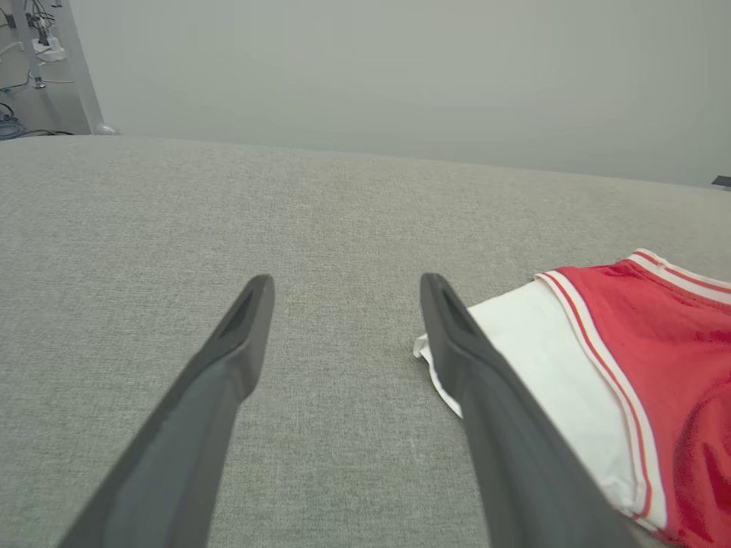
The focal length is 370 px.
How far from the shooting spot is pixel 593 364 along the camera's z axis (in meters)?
0.240

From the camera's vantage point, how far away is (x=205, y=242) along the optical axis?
0.858 ft

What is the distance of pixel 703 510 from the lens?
185mm

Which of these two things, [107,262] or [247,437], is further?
[107,262]

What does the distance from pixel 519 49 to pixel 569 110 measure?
14.6cm

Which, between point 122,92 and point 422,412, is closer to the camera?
point 422,412

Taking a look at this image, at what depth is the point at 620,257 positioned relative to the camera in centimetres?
33.4

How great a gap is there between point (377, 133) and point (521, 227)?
14.53 inches

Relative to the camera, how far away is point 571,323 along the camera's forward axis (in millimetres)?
259

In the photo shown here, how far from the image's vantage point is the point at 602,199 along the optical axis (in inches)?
16.53

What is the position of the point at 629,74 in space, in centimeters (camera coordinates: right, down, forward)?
(41.1, -31.1, 58.8)

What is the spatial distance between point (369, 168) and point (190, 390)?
345 millimetres

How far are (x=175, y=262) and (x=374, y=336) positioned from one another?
0.471 ft

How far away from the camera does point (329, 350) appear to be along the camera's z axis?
219 mm

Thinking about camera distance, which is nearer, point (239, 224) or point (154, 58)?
point (239, 224)

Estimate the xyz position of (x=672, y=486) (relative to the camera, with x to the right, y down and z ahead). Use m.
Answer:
(0.152, 0.106, 0.192)

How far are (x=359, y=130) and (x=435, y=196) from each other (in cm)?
32.3

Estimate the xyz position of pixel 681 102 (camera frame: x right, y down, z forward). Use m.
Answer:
(0.523, -0.284, 0.627)

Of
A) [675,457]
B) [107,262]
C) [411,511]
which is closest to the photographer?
[411,511]

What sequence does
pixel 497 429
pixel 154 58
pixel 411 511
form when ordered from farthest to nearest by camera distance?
pixel 154 58, pixel 411 511, pixel 497 429

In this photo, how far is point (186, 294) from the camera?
0.228 metres

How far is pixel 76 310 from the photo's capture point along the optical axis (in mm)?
206

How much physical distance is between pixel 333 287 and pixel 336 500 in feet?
0.409
